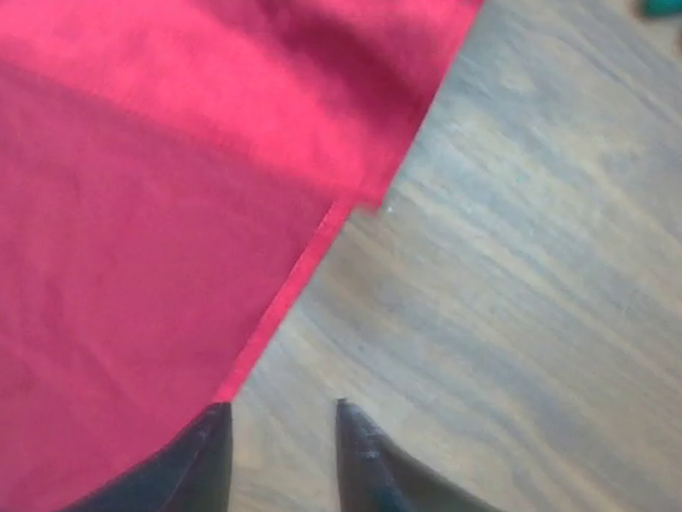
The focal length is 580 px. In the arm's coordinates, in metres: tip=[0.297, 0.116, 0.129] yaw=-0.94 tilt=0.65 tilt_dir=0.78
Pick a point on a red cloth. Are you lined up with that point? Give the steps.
Red cloth: at (81, 187)
Spot straight below the gripper: (315, 322)
Error right in the image ≈ -0.105 m
Error up in the image ≈ 0.060 m
Image right, in the arm's axes = (cos(yaw), sin(yaw)) = (cos(-0.94), sin(-0.94)) = (0.590, -0.808)
Image up, in the arm's axes = (-sin(yaw), cos(yaw)) = (0.808, 0.590)
Move = error right × image right + error up × image up = -0.105 × (0.590, -0.808) + 0.060 × (0.808, 0.590) = (-0.013, 0.120) m
Target = tip + move = (0.297, 0.116) + (-0.013, 0.120) = (0.284, 0.236) m
Length of the move = √((-0.013)² + 0.120²) = 0.121 m
Lined up (within 0.02 m)? 0.121 ≥ 0.02, so no
